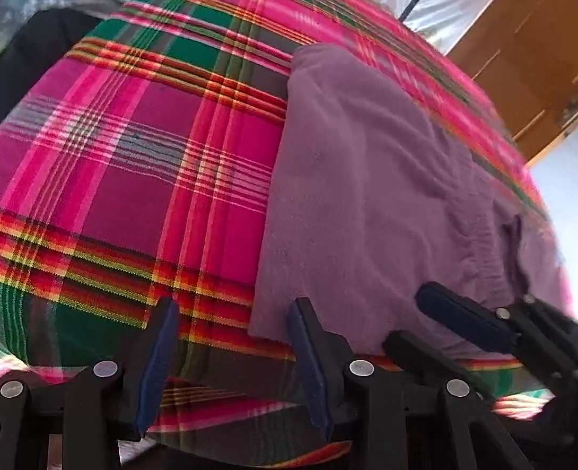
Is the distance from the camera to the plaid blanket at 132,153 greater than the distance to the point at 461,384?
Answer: Yes
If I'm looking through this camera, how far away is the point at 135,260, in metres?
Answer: 0.126
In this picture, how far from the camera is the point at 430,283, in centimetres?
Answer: 16.7
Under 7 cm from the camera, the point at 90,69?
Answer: No
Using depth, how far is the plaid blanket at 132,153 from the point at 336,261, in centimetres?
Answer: 11.4
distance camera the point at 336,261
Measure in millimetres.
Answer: 152
